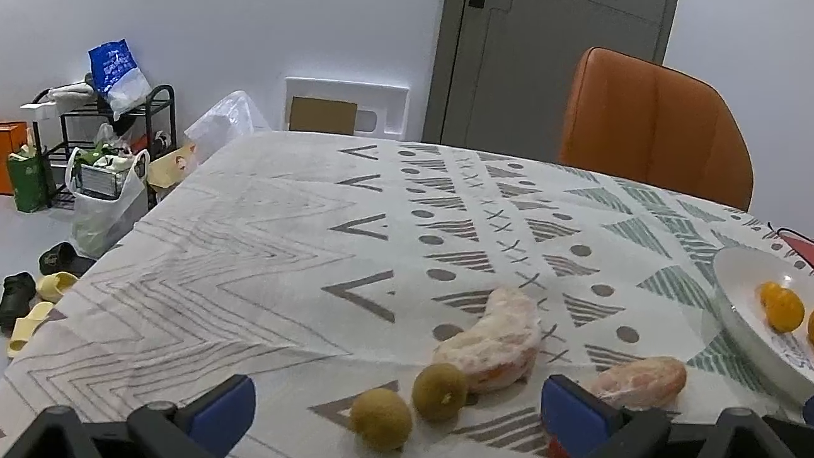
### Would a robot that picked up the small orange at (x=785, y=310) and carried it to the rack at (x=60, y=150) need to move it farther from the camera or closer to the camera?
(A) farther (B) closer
A

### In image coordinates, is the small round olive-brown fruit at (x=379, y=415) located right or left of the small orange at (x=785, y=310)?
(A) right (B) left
B

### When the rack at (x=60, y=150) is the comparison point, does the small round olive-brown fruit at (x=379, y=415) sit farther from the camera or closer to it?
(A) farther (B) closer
B

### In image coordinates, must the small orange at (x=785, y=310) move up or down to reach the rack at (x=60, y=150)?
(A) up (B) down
A

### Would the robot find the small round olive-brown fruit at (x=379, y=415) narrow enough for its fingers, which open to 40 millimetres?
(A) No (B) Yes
B

